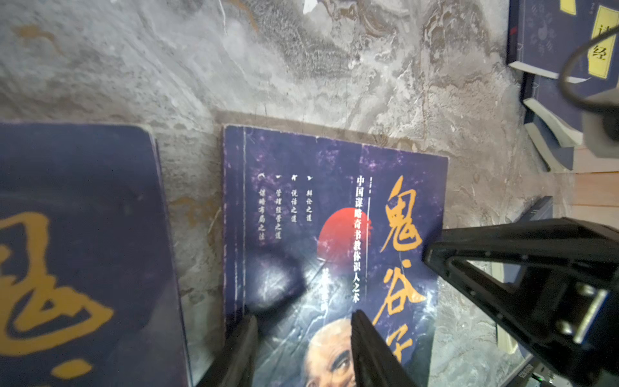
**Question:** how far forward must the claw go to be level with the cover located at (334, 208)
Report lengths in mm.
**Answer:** 34

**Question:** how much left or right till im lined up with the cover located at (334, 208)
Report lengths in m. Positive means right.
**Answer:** 0.015

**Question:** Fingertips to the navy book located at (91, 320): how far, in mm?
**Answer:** 73

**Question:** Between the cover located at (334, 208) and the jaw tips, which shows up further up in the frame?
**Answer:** the cover located at (334, 208)

